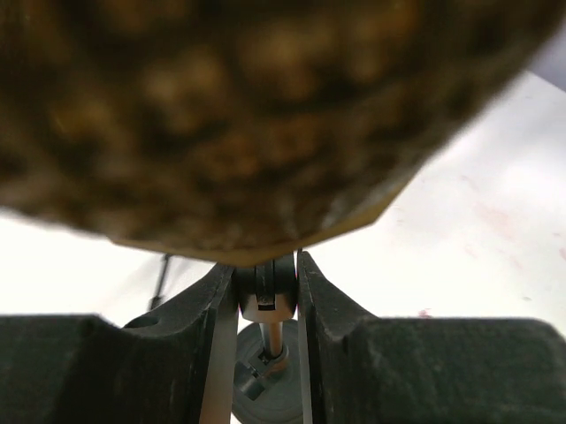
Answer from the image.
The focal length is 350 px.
For the spot at 462,200 versus the spot at 60,291, the deeper object is the spot at 462,200.
Looking through the camera, the spot at 112,278 is about 40.9cm away.
Given the spot at 396,283 and the spot at 530,397, the farther one from the lens is the spot at 396,283.
A string stretched from the spot at 530,397 to the spot at 60,291 would measure 46.8cm.
The image puts the spot at 447,253 at a depth of 46.1cm.
